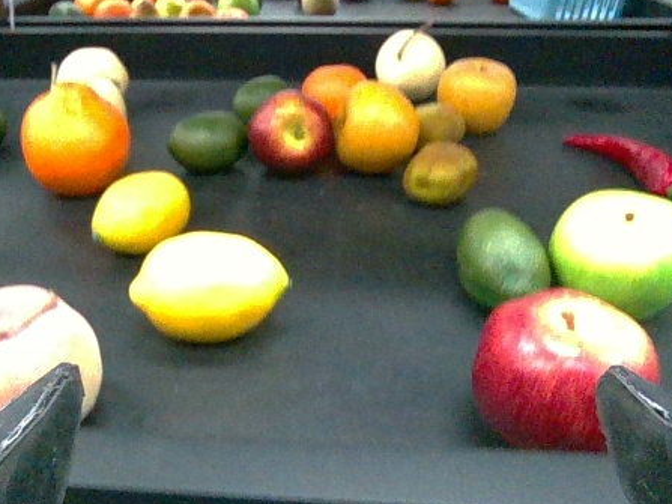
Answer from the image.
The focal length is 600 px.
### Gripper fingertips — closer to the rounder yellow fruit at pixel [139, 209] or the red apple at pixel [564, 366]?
the red apple

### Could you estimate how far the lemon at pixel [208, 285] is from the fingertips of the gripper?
roughly 0.260 m

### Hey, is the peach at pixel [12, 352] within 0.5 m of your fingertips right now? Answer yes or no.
yes

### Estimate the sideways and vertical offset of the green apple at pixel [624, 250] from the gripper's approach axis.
right by 0.198 m, then down by 0.110 m

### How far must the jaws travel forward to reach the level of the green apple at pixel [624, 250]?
roughly 0.238 m

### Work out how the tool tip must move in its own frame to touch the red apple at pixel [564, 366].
right by 0.110 m, then down by 0.098 m, then forward by 0.119 m

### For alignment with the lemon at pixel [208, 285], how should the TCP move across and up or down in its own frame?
left by 0.054 m, then down by 0.125 m

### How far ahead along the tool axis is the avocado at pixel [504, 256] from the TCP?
roughly 0.258 m

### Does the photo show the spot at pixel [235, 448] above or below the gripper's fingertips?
below

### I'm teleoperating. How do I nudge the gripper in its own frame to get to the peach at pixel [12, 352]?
left by 0.131 m, then down by 0.105 m, then forward by 0.135 m

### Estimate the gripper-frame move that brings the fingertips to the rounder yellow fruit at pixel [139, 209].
left by 0.120 m, then down by 0.131 m, then forward by 0.335 m

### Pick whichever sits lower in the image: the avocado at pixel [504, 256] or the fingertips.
the fingertips

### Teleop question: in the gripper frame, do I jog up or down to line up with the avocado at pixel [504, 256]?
down

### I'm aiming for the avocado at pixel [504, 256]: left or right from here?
right

